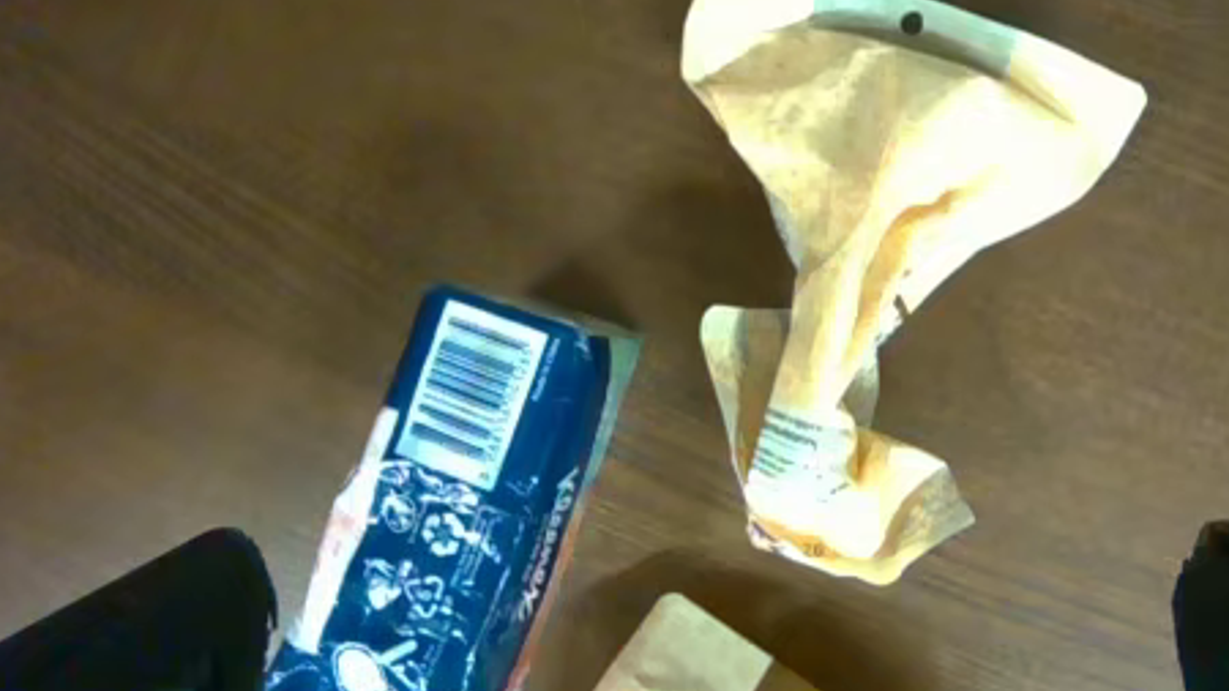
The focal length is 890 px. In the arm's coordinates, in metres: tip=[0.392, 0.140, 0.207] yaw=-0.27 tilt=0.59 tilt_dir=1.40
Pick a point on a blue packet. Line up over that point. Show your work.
Blue packet: at (400, 667)
Where the gripper would land: (782, 459)
Error right in the image: about -0.104 m
Error up in the image: about -0.058 m
Image right, in the arm's axes = (cos(yaw), sin(yaw)) = (cos(-0.27), sin(-0.27)) = (0.964, -0.267)
Image up, in the arm's axes = (-sin(yaw), cos(yaw)) = (0.267, 0.964)
Move = error right * image right + error up * image up = -0.104 * (0.964, -0.267) + (-0.058) * (0.267, 0.964) = (-0.116, -0.028) m
Goal = tip + move = (0.392, 0.140) + (-0.116, -0.028) = (0.276, 0.112) m
Distance to move = sqrt((-0.116)^2 + (-0.028)^2) = 0.119 m
Lined up to begin with (within 0.02 m)? 0.119 >= 0.02, so no
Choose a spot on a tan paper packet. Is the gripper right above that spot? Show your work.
Tan paper packet: at (921, 127)
Where the gripper would land: (782, 459)
Error right in the image: about 0.041 m
Error up in the image: about 0.097 m
Image right, in the arm's axes = (cos(yaw), sin(yaw)) = (cos(-0.27), sin(-0.27)) = (0.964, -0.267)
Image up, in the arm's axes = (-sin(yaw), cos(yaw)) = (0.267, 0.964)
Move = error right * image right + error up * image up = 0.041 * (0.964, -0.267) + 0.097 * (0.267, 0.964) = (0.065, 0.083) m
Goal = tip + move = (0.392, 0.140) + (0.065, 0.083) = (0.457, 0.223) m
Distance to move = sqrt(0.065^2 + 0.083^2) = 0.105 m
Lined up (within 0.02 m)? 0.105 >= 0.02, so no
